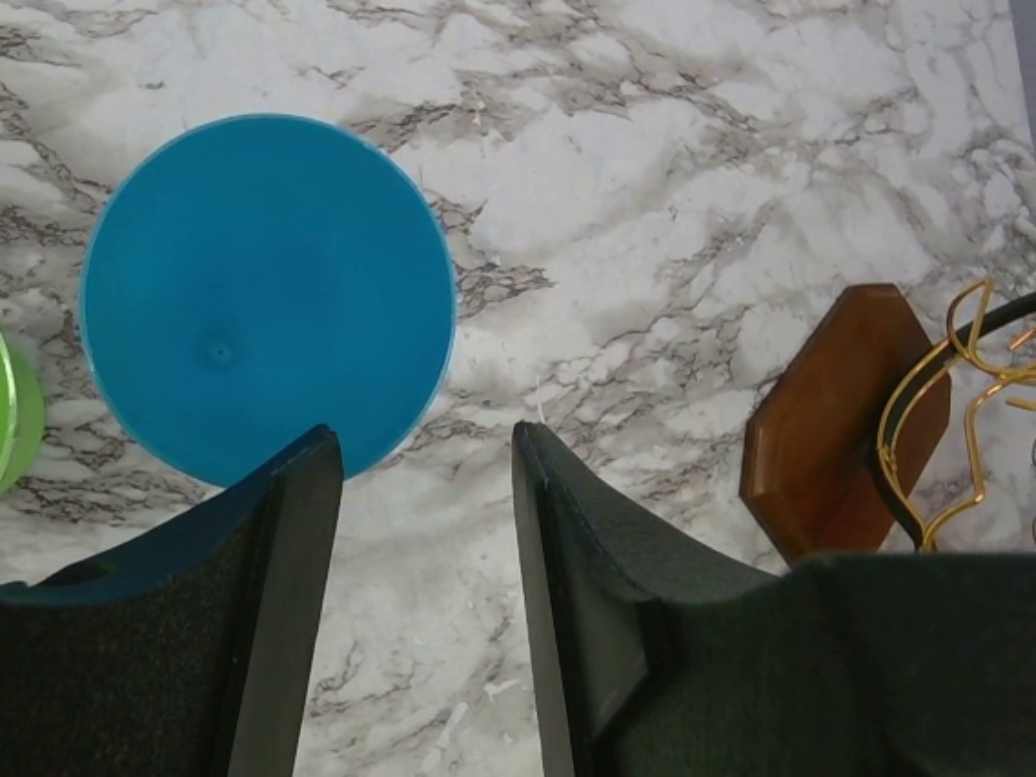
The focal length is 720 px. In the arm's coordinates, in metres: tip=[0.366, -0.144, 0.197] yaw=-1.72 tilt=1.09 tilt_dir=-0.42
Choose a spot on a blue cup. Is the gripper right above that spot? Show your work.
Blue cup: pixel (268, 293)
Spot straight below the gripper: (379, 441)
Error right in the picture ~ -0.019 m
Error up in the picture ~ 0.043 m
Picture right, in the arm's axes = (cos(yaw), sin(yaw)) = (cos(-1.72), sin(-1.72)) = (-0.149, -0.989)
Picture up, in the arm's axes = (-sin(yaw), cos(yaw)) = (0.989, -0.149)
Move = error right * picture right + error up * picture up = -0.019 * (-0.149, -0.989) + 0.043 * (0.989, -0.149) = (0.045, 0.012) m
New position = tip + move = (0.366, -0.144) + (0.045, 0.012) = (0.411, -0.132) m
Distance to move = sqrt(0.045**2 + 0.012**2) = 0.047 m
Lined up (within 0.02 m)? 0.047 >= 0.02, so no
